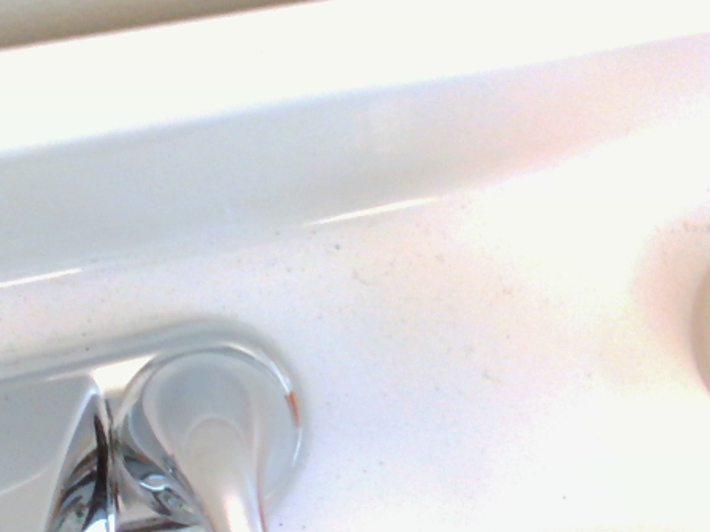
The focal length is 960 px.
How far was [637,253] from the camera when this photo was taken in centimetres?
23.7

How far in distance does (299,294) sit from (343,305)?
0.011 meters

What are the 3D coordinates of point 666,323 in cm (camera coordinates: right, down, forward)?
(7.5, 1.4, 23.6)

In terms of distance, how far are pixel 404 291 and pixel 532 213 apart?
3.7 cm

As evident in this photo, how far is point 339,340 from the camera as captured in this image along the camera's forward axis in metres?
0.222

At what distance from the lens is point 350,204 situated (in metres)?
0.224

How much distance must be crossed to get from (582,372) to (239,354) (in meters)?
0.082

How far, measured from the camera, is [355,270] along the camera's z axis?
0.224 m

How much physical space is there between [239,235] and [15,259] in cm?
4.9

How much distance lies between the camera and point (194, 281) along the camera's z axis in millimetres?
217

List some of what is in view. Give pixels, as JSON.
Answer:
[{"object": "faucet", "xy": [216, 448]}]

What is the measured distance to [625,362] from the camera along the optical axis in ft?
0.766

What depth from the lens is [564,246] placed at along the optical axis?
0.768 feet

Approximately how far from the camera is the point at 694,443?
9.23 inches

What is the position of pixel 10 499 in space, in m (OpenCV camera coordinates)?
(-0.074, 0.050, 0.203)
